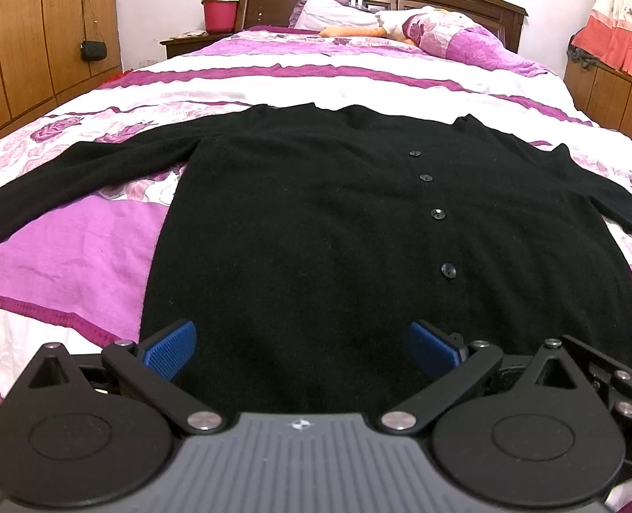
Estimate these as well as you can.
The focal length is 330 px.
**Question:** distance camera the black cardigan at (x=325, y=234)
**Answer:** around 0.233m

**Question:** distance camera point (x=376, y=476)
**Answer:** around 0.046m

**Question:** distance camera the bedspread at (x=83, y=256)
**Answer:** around 0.212m

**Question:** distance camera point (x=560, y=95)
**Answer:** around 0.741m

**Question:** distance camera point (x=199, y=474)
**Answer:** around 0.044m

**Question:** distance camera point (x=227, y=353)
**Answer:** around 0.171m

